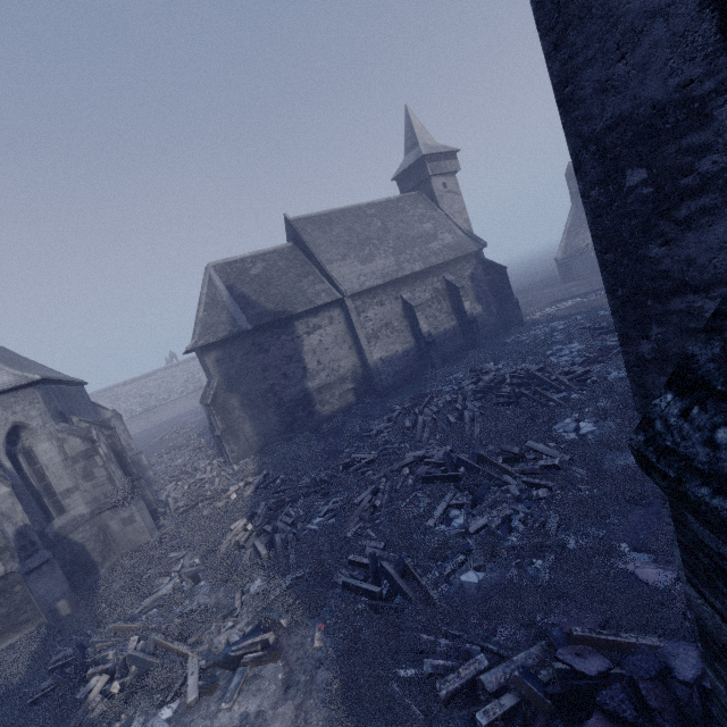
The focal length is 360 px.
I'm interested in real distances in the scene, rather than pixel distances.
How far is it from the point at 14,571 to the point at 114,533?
9.67 feet

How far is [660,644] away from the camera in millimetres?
4812

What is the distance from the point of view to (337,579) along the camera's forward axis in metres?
8.65

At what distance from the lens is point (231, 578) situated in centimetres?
1030

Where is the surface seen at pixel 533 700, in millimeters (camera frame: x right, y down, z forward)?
(2159, 4282, 4621)

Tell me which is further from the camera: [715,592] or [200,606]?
[200,606]

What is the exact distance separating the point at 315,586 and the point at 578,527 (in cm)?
586

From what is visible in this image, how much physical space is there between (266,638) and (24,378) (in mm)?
12552

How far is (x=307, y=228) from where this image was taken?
24859mm

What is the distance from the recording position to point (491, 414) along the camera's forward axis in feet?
44.3

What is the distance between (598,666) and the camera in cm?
465

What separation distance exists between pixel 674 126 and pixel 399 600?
8.42 m

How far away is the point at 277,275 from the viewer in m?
22.8

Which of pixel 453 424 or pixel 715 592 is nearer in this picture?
pixel 715 592

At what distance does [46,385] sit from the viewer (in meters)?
14.4

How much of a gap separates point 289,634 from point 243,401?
14.8 m

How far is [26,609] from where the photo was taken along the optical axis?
37.3 feet

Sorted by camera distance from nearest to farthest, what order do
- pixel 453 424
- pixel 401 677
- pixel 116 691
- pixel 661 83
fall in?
pixel 661 83 → pixel 401 677 → pixel 116 691 → pixel 453 424

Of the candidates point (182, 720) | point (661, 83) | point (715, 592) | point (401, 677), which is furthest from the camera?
point (182, 720)

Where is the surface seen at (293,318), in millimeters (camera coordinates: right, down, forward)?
(-4126, -2650, 21469)

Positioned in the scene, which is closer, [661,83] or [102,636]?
[661,83]

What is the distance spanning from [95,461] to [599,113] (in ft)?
56.2

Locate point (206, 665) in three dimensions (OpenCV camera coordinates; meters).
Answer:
(-3.28, 6.30, 7.59)
